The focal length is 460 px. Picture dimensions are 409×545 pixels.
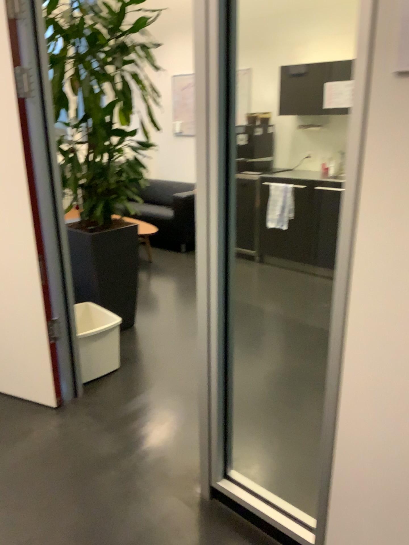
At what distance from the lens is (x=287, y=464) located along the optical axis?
6.34ft

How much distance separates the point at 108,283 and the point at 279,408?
138 centimetres

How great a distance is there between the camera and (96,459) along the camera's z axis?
1950 mm

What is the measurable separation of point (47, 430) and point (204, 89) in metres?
1.70

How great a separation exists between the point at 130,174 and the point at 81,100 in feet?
1.65

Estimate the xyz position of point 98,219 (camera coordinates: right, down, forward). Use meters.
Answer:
(-0.66, -0.29, 2.83)

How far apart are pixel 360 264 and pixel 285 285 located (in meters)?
2.89

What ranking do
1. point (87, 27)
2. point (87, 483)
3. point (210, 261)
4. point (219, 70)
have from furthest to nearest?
point (87, 27) > point (87, 483) > point (210, 261) > point (219, 70)

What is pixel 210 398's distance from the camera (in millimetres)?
1627

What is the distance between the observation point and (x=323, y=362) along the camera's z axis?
2715mm

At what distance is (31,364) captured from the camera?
7.69 feet

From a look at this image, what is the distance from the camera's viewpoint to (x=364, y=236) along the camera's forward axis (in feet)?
3.58

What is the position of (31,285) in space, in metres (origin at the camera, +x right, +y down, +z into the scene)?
(-0.82, 0.09, 2.19)

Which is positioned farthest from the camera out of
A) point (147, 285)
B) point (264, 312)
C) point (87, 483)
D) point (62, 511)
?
point (147, 285)

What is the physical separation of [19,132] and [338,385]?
5.36 feet

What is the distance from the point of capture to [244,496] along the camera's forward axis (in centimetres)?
164

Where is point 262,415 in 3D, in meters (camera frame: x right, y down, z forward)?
(0.29, 0.74, 2.26)

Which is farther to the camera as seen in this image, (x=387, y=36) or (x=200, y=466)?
(x=200, y=466)

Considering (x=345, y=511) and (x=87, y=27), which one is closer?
(x=345, y=511)

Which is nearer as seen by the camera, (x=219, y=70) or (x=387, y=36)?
(x=387, y=36)

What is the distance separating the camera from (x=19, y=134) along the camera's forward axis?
6.43ft

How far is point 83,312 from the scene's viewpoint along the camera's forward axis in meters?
2.78

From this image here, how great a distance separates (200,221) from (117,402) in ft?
4.25
